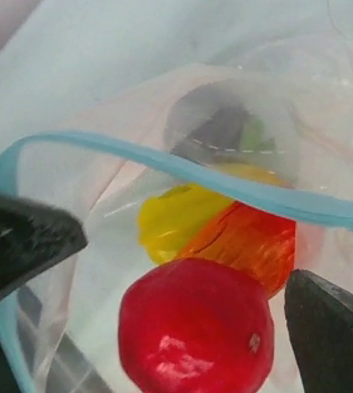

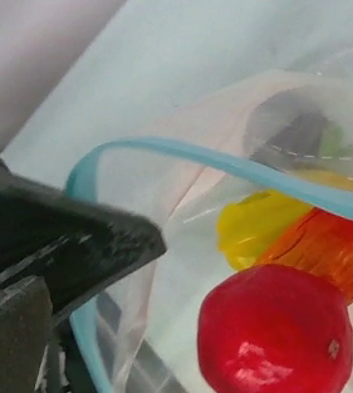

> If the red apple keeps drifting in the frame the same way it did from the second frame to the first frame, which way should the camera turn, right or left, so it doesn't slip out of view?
left
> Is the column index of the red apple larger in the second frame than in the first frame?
yes
